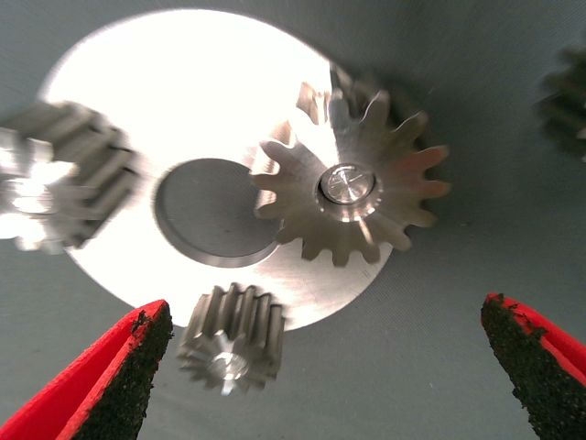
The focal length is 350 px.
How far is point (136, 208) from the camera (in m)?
0.134
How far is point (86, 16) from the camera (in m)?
0.104
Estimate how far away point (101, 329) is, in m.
0.181
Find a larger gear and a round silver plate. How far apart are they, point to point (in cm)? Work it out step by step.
Larger gear: pixel (346, 192), depth ≈ 9.6 cm
Round silver plate: pixel (196, 82), depth ≈ 10.8 cm
Gap across the image ≈ 5.6 cm
Depth gap = 10.8 − 9.6 = 1.2 cm
Distance = √(gap across the image² + depth gap²) = √(5.6² + 1.2²) = 5.7 cm
